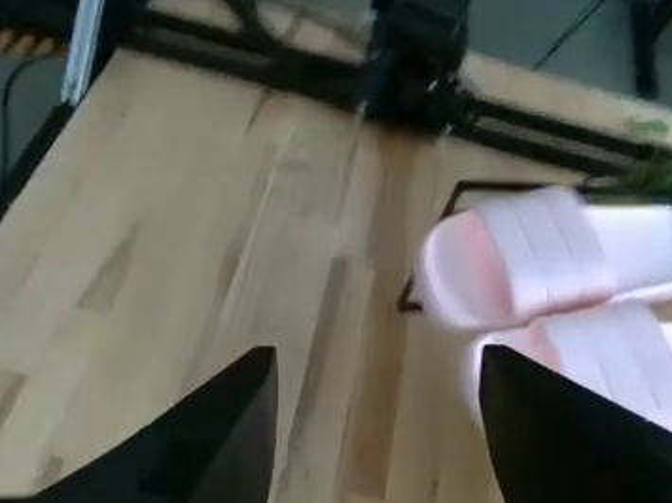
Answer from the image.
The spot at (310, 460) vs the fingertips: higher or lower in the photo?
In the photo, the spot at (310, 460) appears lower than the fingertips.

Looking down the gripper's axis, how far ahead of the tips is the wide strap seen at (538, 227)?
0.311 m ahead.

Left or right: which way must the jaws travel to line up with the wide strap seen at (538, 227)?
Right!

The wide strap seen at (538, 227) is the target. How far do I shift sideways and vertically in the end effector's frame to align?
Move 0.132 m right and 0.069 m down.

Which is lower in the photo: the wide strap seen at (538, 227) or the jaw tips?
The jaw tips are lower in the photo.

